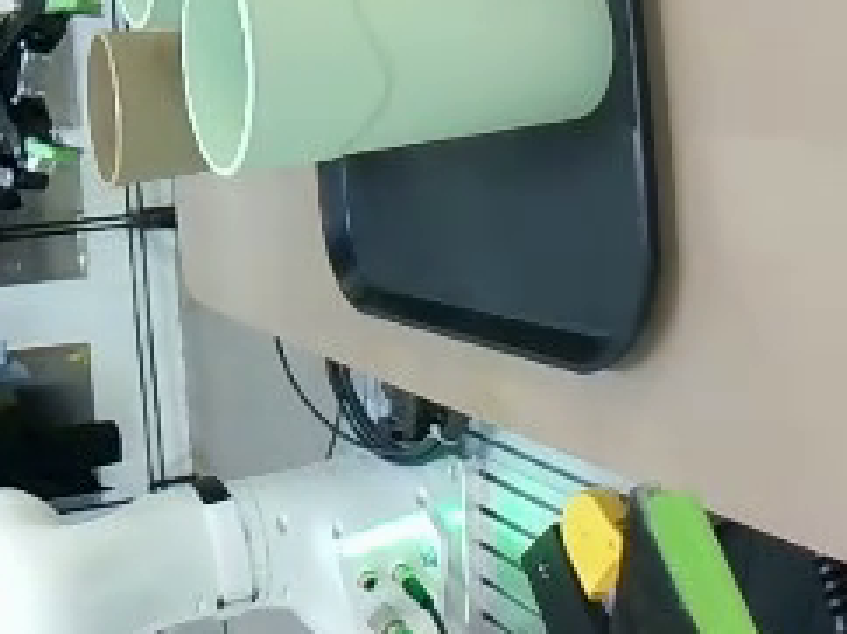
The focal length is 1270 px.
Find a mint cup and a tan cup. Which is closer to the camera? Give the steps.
Mint cup: at (327, 54), depth ≈ 44.5 cm
Tan cup: at (141, 120), depth ≈ 66.7 cm
Depths: 44.5 < 66.7
Closer to the camera: mint cup
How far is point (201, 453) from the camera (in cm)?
440.6
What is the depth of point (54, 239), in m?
4.246
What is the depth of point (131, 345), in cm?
432.8
